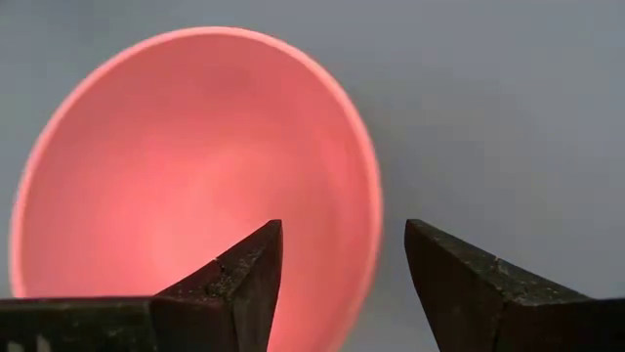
- How far back from the lens is the spot at (428,331), in cm?
- 16.7cm.
- Estimate how far from the lens the spot at (40,279) is. Use cm.
- 13.1cm.
- The spot at (60,27) and the spot at (455,80): which one is nearer to the camera?
- The spot at (455,80).
- is the spot at (451,286) nearer to camera compared to the spot at (298,19)
- Yes.
- camera to the spot at (414,103) distance pls
Use cm.
- 19.1cm.
